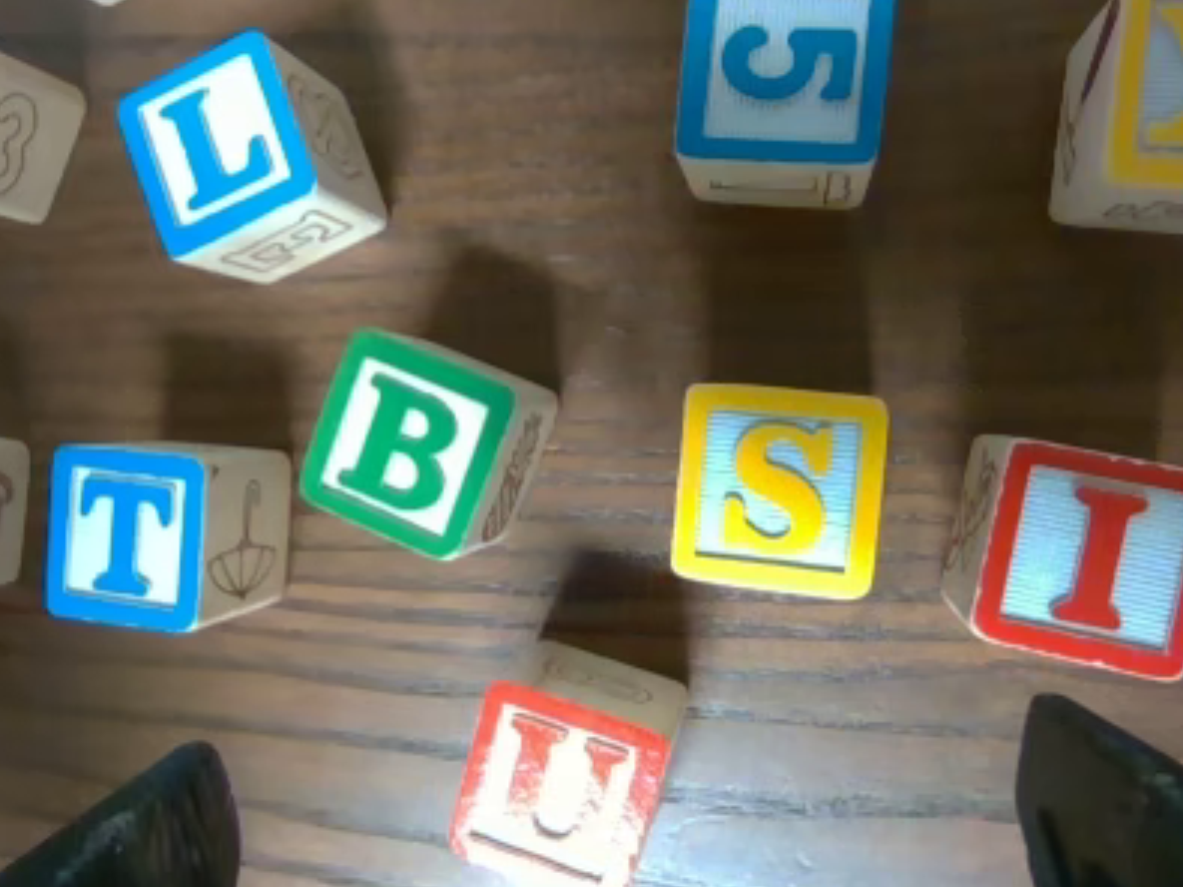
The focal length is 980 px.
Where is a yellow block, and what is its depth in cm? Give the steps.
Location: (780, 465)
Endpoints: (681, 480), (878, 500)
Size in the image = sqrt((878 - 681)^2 + (500 - 480)^2) = 198 px
True size ≈ 2.9 cm
Distance from the camera = focal length * true size / size in the image = 980 * 2.9 / 198 = 14.4 cm
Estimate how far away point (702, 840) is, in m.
0.18
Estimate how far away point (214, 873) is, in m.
0.09
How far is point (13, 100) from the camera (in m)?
0.18
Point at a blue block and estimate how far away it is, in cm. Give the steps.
Location: (121, 561)
Endpoints: (120, 625), (131, 452)
Size in the image = sqrt((131 - 120)^2 + (625 - 452)^2) = 173 px
True size ≈ 3.0 cm
Distance from the camera = focal length * true size / size in the image = 980 * 3.0 / 173 = 17.0 cm
